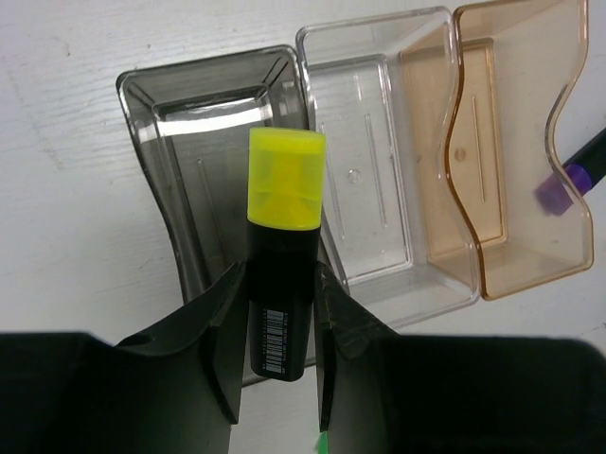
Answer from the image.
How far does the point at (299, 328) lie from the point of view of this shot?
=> 145 millimeters.
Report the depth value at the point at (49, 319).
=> 227 millimeters.
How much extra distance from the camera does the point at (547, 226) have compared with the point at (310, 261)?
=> 154 millimeters.
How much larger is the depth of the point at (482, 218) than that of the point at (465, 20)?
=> 84 millimeters.
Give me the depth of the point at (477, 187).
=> 275 millimeters.
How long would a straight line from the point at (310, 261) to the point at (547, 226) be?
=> 250 millimeters.
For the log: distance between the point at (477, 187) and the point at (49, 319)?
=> 304 millimeters.
